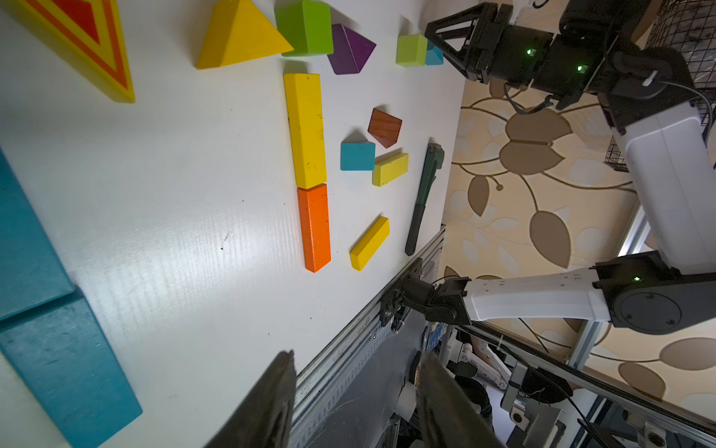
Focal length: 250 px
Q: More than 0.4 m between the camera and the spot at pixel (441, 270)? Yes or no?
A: Yes
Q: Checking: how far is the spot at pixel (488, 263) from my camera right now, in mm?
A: 762 mm
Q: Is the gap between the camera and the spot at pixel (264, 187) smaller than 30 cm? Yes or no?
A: Yes
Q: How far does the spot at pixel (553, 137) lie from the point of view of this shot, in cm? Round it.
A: 60 cm
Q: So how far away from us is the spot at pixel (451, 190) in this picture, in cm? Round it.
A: 77 cm
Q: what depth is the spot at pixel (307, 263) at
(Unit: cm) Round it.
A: 28 cm
